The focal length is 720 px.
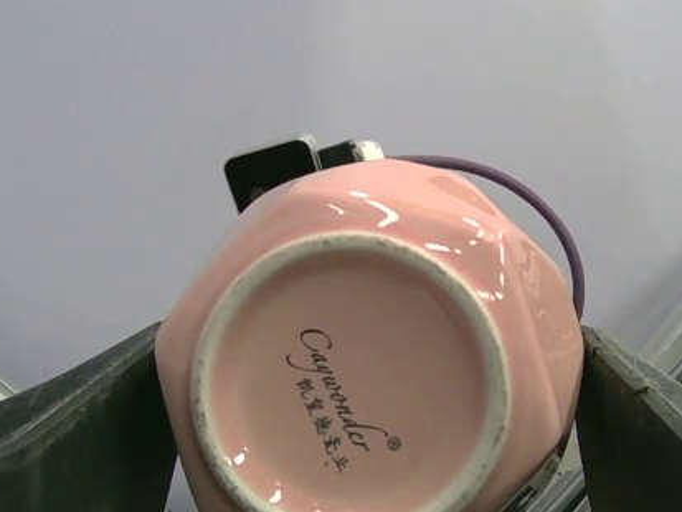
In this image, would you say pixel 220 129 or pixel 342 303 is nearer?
pixel 342 303

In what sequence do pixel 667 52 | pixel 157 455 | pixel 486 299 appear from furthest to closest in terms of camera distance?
1. pixel 667 52
2. pixel 157 455
3. pixel 486 299

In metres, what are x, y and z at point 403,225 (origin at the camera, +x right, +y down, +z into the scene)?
(0.009, -0.004, 0.103)

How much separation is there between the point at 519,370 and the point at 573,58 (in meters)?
0.813

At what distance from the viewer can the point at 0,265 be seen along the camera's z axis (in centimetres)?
87.9

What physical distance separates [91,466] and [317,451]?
32mm

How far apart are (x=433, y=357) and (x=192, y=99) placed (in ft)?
2.598

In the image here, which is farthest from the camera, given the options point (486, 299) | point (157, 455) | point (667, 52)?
point (667, 52)

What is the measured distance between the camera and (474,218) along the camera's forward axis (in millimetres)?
108

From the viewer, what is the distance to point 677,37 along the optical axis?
2.696 ft

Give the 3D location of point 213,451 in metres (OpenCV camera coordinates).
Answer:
(-0.018, 0.028, 0.103)

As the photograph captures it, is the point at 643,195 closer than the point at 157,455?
No

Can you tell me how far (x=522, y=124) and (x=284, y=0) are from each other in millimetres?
313

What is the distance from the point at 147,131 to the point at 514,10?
0.452 metres

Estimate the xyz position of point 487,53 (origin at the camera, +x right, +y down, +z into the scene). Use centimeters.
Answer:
(17.5, -24.0, 83.5)

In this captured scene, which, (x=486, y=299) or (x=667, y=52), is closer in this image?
(x=486, y=299)

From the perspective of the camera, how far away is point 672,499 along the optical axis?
87mm

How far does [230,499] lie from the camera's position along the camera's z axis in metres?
0.106

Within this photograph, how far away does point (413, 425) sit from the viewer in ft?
0.337

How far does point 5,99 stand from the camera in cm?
86.1

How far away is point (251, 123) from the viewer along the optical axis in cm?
84.6

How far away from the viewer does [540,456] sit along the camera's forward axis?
0.104m

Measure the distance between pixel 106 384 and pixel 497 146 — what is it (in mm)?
784
